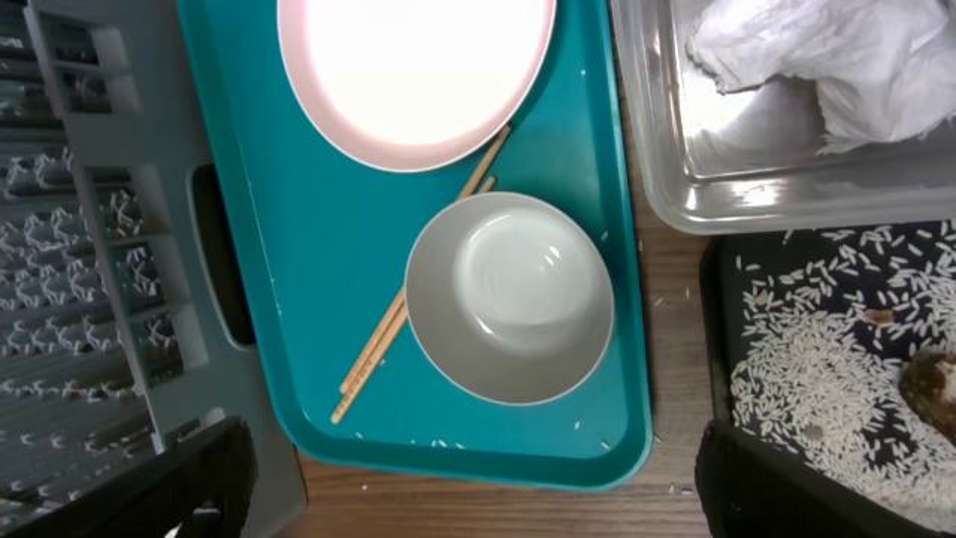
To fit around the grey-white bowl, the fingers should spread 12.1 cm.
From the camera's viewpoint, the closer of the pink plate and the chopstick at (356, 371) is the pink plate.
